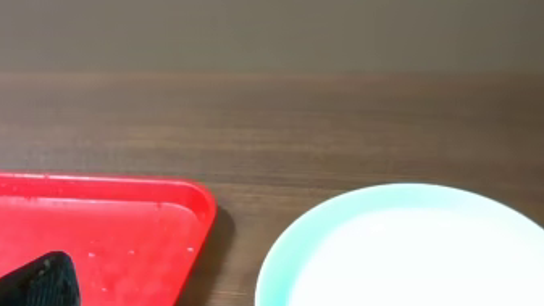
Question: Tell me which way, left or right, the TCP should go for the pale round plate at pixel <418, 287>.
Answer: Right

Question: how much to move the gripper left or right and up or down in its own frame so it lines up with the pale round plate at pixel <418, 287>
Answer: 5.5 centimetres to the right, 17.8 centimetres down

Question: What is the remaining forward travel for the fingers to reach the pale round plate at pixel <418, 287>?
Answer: 17.3 centimetres

